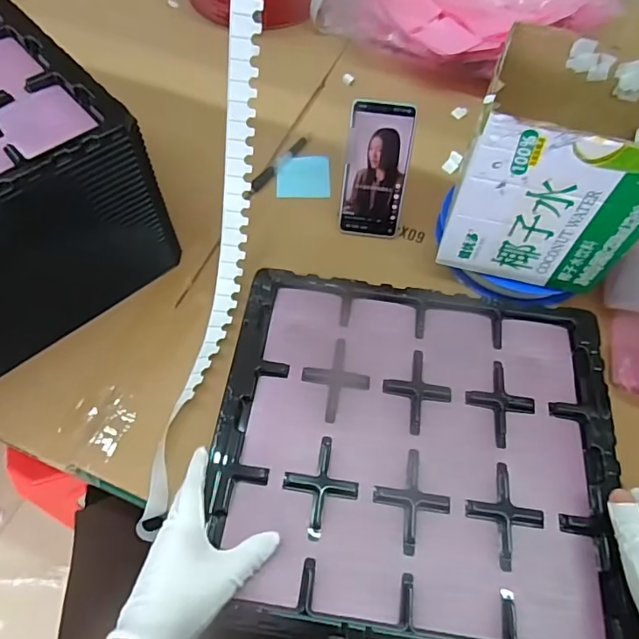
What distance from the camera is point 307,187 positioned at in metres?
0.709

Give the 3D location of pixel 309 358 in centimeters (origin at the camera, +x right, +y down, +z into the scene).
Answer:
(-1.0, 4.0, 51.2)

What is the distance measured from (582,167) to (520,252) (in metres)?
0.124

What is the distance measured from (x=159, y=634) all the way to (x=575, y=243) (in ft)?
1.678

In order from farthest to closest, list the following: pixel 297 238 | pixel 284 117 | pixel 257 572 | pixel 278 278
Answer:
pixel 284 117
pixel 297 238
pixel 278 278
pixel 257 572

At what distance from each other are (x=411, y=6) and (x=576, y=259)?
544 mm

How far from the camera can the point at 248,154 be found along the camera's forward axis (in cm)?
55.6

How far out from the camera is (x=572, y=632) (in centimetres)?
40.1

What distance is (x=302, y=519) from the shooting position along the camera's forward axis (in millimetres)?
438

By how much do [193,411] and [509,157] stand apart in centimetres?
39.8

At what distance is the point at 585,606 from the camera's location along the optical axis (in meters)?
0.410

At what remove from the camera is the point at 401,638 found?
38.7cm

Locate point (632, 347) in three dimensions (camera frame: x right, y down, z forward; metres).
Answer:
(0.347, 0.032, 0.552)

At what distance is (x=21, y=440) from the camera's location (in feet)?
1.696

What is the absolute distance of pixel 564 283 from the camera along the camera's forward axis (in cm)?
57.2

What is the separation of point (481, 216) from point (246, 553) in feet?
1.285

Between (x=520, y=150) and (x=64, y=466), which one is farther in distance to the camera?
(x=64, y=466)

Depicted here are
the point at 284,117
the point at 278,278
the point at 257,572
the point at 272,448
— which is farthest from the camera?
the point at 284,117

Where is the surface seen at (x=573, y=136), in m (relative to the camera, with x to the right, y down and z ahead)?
(0.213, -0.153, 0.417)

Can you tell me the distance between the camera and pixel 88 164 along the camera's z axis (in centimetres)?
45.2

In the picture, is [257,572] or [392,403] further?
[392,403]

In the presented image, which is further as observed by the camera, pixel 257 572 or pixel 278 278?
pixel 278 278

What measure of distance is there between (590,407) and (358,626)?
0.976 ft
